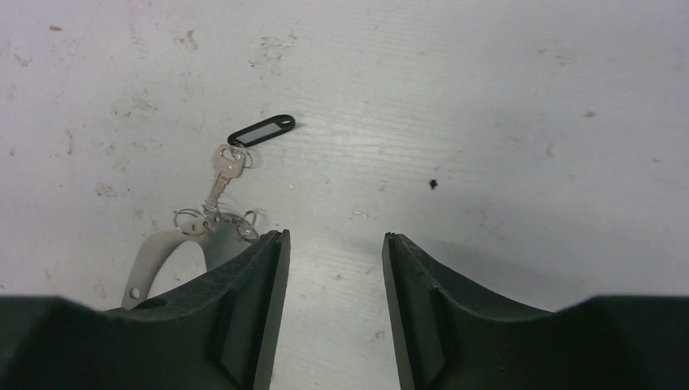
Operator: Is the small silver key on the left or right of the gripper as seen in the photo?
Robot: left
Operator: Gripper needs to go left or right to reach the black tag?
Robot: left
Operator: How far ahead, along the approach direction, is the small silver key from the gripper fingers?
Robot: 9.6 centimeters
